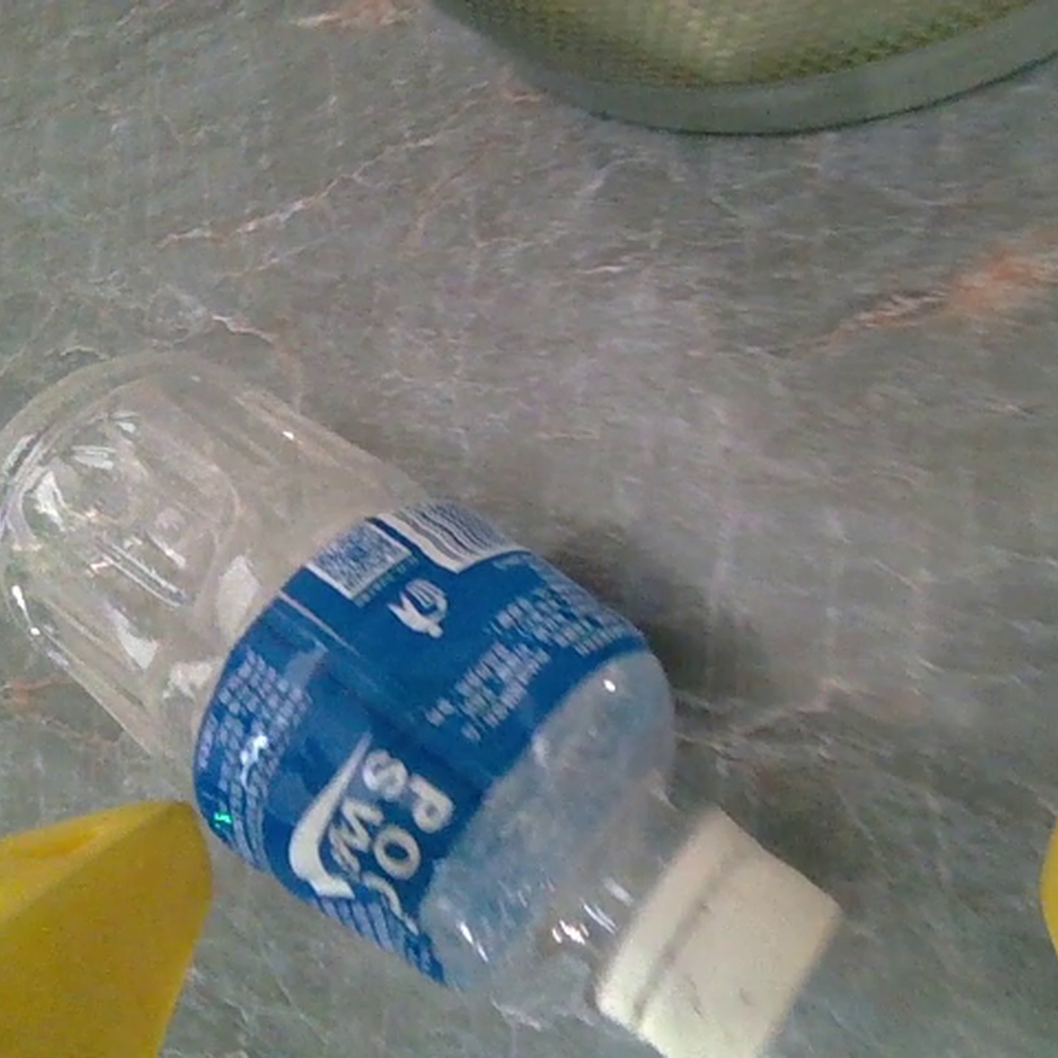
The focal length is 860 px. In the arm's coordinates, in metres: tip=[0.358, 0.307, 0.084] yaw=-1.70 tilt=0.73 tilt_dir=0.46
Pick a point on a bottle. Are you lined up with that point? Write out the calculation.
Bottle: pixel (384, 750)
Spot straight below the gripper: (727, 798)
Gap right in the image ≈ -0.035 m
Gap up in the image ≈ 0.009 m
Image right, in the arm's axes = (cos(yaw), sin(yaw)) = (cos(-1.70), sin(-1.70)) = (-0.129, -0.992)
Image up, in the arm's axes = (-sin(yaw), cos(yaw)) = (0.992, -0.129)
Move = gap right × image right + gap up × image up = -0.035 × (-0.129, -0.992) + 0.009 × (0.992, -0.129) = (0.013, 0.034) m
Goal = tip + move = (0.358, 0.307) + (0.013, 0.034) = (0.371, 0.341) m
Length of the move = √(0.013² + 0.034²) = 0.036 m
Lined up (within 0.02 m)? 0.036 ≥ 0.02, so no
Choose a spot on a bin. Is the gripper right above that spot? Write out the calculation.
Bin: pixel (792, 56)
Spot straight below the gripper: (727, 798)
Gap right in the image ≈ 0.010 m
Gap up in the image ≈ 0.117 m
Image right, in the arm's axes = (cos(yaw), sin(yaw)) = (cos(-1.70), sin(-1.70)) = (-0.129, -0.992)
Image up, in the arm's axes = (-sin(yaw), cos(yaw)) = (0.992, -0.129)
Move = gap right × image right + gap up × image up = 0.010 × (-0.129, -0.992) + 0.117 × (0.992, -0.129) = (0.115, -0.025) m
Goal = tip + move = (0.358, 0.307) + (0.115, -0.025) = (0.473, 0.282) m
Length of the move = √(0.115² + (-0.025)²) = 0.118 m
Lined up (within 0.02 m)? 0.118 ≥ 0.02, so no
